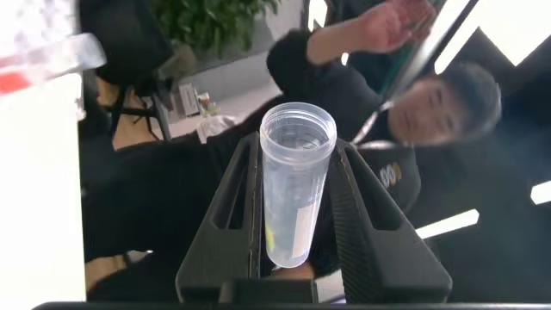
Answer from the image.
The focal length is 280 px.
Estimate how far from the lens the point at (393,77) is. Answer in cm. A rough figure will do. Approx. 412 centimetres
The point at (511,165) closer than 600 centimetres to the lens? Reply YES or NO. YES
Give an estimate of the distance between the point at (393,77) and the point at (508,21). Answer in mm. Approx. 1710 millimetres
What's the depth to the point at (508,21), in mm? Approx. 2437 millimetres
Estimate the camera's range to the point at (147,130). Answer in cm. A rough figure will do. Approx. 308 centimetres
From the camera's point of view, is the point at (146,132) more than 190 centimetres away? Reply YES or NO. YES
